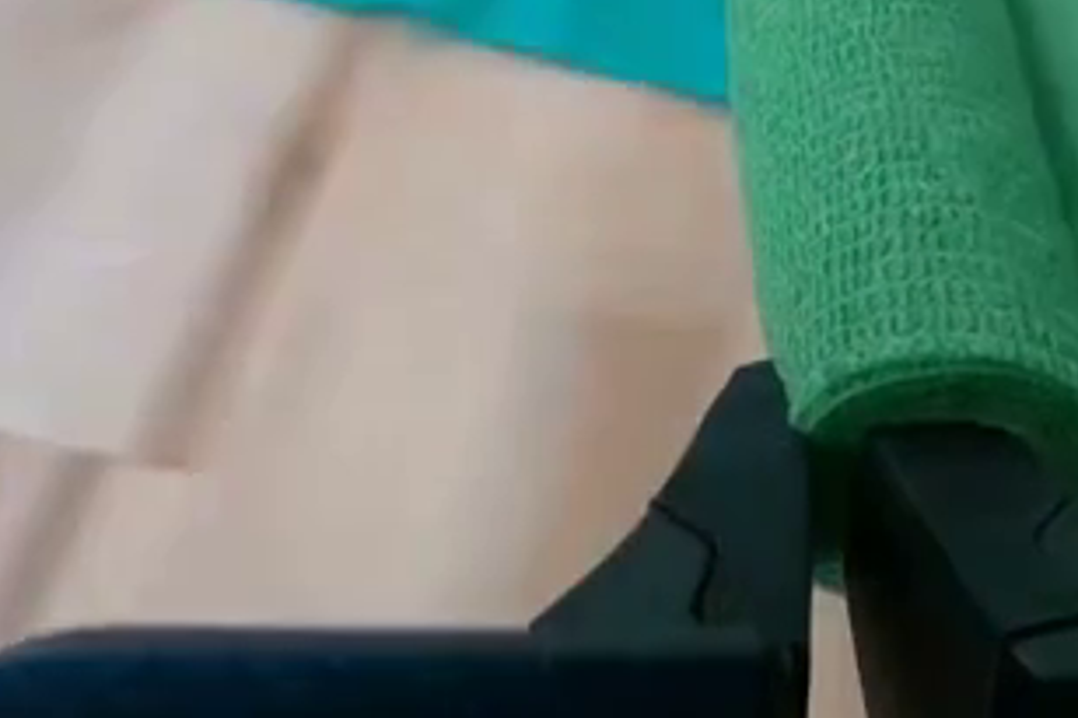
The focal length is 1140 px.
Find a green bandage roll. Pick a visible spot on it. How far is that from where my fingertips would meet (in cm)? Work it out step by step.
Where the fingertips would meet: pixel (808, 414), depth ~ 11.0 cm
Green bandage roll: pixel (901, 134), depth ~ 10.6 cm
Ahead = object depth - fingertip depth = 10.6 - 11.0 = -0.4 cm
Right of the fingertips ~ 0.8 cm
Down from the fingertips ~ -2.7 cm
Total distance = sqrt(ahead**2 + right**2 + down**2) = sqrt((-0.4)**2 + 0.8**2 + (-2.7)**2) = 2.8 cm
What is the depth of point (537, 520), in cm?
20.6
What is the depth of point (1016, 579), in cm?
6.4
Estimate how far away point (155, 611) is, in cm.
18.7
